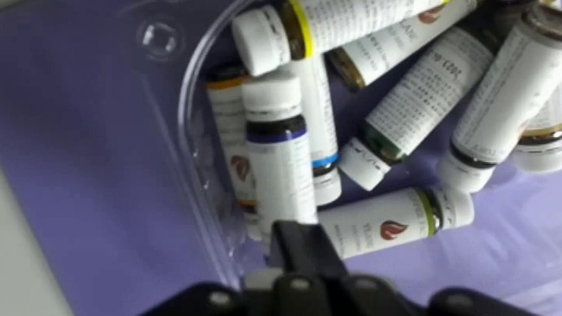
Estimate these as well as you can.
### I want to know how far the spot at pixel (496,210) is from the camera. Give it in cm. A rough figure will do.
30

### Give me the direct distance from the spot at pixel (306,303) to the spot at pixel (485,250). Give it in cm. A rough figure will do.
21

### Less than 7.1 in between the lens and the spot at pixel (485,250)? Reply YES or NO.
NO

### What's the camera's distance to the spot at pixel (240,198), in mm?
254

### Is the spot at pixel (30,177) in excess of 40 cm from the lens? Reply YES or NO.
NO

